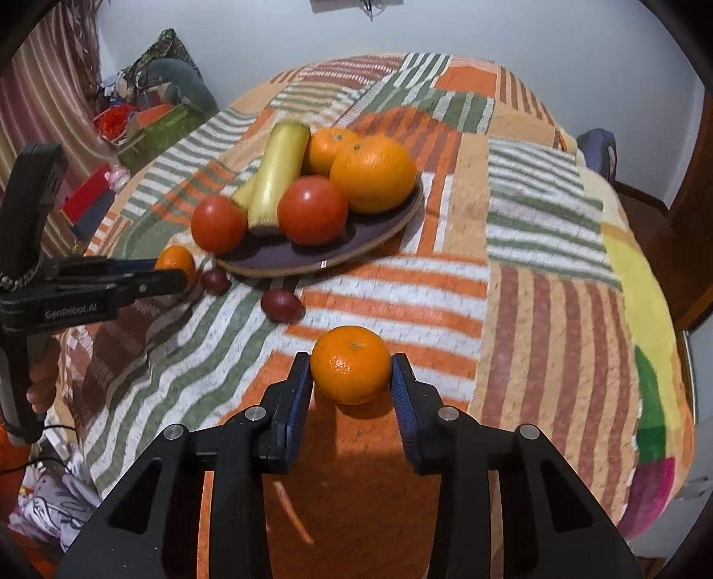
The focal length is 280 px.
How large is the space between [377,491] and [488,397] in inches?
3.06

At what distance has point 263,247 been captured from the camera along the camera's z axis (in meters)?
0.216

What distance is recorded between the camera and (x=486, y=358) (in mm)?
138

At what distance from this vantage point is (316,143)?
0.226 meters

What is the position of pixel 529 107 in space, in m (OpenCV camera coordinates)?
(0.336, -0.350, 0.335)

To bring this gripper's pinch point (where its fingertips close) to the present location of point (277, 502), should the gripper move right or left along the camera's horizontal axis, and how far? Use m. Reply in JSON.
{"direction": "left", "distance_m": 0.031}

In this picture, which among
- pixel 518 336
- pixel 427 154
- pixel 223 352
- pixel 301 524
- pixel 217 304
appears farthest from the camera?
pixel 427 154

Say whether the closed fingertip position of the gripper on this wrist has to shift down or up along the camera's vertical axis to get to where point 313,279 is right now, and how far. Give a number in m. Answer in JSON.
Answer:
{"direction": "up", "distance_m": 0.047}

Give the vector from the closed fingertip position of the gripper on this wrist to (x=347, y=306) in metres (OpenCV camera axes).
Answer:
(-0.002, -0.030, 0.037)

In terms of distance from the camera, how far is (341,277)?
0.177 meters

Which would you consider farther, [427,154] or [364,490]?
[427,154]

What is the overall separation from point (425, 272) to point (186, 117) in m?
1.714

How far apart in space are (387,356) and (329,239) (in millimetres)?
103

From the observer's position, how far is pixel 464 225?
0.204m

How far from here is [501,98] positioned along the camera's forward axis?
1.155ft

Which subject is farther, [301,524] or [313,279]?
[313,279]

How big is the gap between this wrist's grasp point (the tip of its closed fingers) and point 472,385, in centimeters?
6.7

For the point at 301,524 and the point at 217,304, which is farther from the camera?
the point at 217,304

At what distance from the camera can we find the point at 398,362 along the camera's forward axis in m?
0.108

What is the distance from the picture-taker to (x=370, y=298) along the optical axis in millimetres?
166

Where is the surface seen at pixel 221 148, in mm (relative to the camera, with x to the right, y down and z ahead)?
(-216, -251, 385)

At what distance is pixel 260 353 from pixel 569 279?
0.214 meters

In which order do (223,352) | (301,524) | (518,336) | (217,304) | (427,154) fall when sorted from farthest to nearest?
(427,154) > (217,304) > (223,352) > (518,336) > (301,524)

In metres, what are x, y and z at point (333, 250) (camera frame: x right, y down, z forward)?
(-0.010, -0.032, 0.190)

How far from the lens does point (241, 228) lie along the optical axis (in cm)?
19.0

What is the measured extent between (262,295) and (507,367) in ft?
0.507

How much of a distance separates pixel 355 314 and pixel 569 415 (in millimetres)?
145
